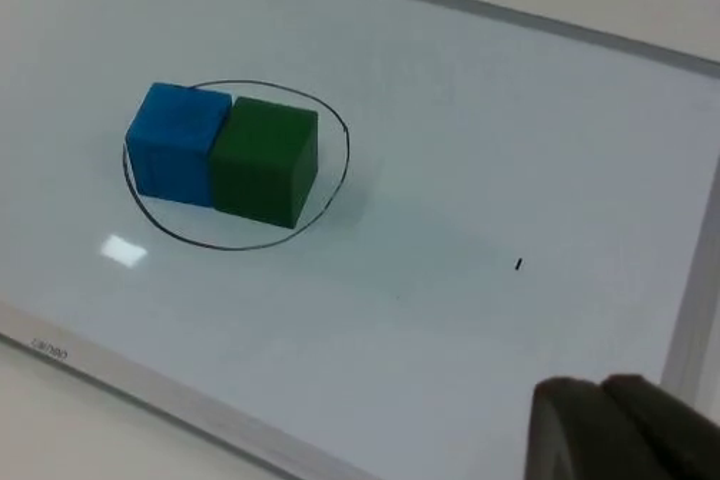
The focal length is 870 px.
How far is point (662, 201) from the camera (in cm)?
50.8
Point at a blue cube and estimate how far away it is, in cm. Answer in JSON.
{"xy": [173, 144], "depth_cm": 48.1}
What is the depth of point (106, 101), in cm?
58.9
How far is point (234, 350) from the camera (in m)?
0.450
